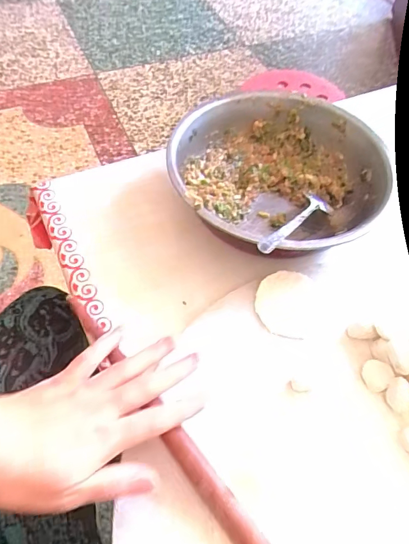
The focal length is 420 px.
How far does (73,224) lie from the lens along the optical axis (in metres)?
0.49

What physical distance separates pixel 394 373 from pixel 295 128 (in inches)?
13.12

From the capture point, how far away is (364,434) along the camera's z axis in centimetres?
35.0

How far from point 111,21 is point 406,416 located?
87.44 inches

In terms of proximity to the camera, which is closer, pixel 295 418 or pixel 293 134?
pixel 295 418

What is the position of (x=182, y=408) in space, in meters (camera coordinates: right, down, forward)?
(-0.017, 0.105, 0.321)

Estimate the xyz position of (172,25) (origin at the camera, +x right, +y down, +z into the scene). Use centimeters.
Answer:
(-15.5, -120.3, 203.7)

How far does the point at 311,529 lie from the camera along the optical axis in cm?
30.5

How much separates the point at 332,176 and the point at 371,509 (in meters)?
0.37

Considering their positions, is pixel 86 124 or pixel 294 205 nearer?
pixel 294 205

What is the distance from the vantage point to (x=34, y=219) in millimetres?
556

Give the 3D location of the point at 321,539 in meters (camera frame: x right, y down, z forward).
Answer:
(0.085, 0.193, 0.302)

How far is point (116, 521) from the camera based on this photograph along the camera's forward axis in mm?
304

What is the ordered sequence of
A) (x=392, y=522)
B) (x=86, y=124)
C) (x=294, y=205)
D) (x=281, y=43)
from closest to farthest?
1. (x=392, y=522)
2. (x=294, y=205)
3. (x=86, y=124)
4. (x=281, y=43)

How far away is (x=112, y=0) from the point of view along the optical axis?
2.13m

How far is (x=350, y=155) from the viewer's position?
0.52m

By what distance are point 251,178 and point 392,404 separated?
0.989ft

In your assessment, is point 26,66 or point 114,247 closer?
point 114,247

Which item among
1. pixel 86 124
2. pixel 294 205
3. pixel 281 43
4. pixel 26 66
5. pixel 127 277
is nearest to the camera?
pixel 127 277

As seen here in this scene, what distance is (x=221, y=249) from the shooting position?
460 mm

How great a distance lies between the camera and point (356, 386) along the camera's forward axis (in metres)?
0.37

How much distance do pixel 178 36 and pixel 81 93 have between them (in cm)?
61.4

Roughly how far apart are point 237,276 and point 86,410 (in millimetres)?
207
